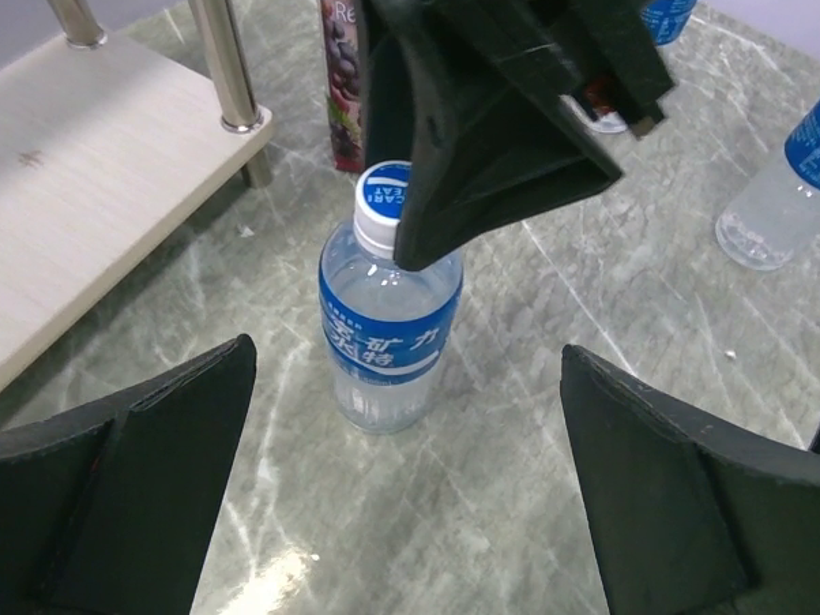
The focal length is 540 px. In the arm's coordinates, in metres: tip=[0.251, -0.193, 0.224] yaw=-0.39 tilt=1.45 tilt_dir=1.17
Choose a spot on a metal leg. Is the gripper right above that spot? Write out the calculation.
Metal leg: pixel (72, 21)
Going straight down, the gripper lands at: (394, 505)
Gap right in the image ≈ -0.262 m
Gap up in the image ≈ 0.322 m
Image right, in the arm's axes = (cos(yaw), sin(yaw)) = (cos(-0.39), sin(-0.39)) = (0.925, -0.380)
Image up, in the arm's axes = (-sin(yaw), cos(yaw)) = (0.380, 0.925)
Move = gap right × image right + gap up × image up = -0.262 × (0.925, -0.380) + 0.322 × (0.380, 0.925) = (-0.120, 0.397) m
New position = tip + move = (0.251, -0.193) + (-0.120, 0.397) = (0.131, 0.204) m
Length of the move = √((-0.120)² + 0.397²) = 0.415 m
Lined up (within 0.02 m)? 0.415 ≥ 0.02, so no
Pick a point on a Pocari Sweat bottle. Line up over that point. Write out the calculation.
Pocari Sweat bottle: pixel (388, 315)
Going straight down, the gripper lands at: (394, 505)
Gap right in the image ≈ -0.006 m
Gap up in the image ≈ 0.042 m
Image right, in the arm's axes = (cos(yaw), sin(yaw)) = (cos(-0.39), sin(-0.39)) = (0.925, -0.380)
Image up, in the arm's axes = (-sin(yaw), cos(yaw)) = (0.380, 0.925)
Move = gap right × image right + gap up × image up = -0.006 × (0.925, -0.380) + 0.042 × (0.380, 0.925) = (0.010, 0.041) m
New position = tip + move = (0.251, -0.193) + (0.010, 0.041) = (0.261, -0.152) m
Length of the move = √(0.010² + 0.041²) = 0.042 m
Lined up before moving (within 0.02 m)? 0.042 ≥ 0.02, so no
